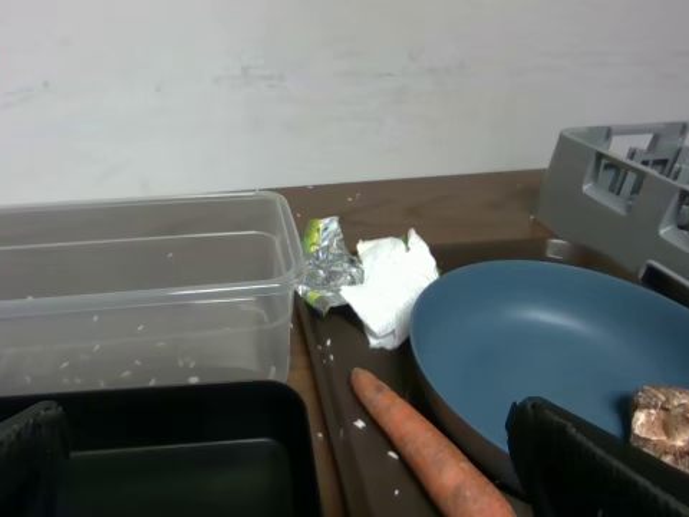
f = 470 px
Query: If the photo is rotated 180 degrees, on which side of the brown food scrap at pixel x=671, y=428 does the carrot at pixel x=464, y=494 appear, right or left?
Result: Right.
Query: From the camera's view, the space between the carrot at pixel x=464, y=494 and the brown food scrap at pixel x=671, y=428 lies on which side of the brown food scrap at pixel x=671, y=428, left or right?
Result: Left.
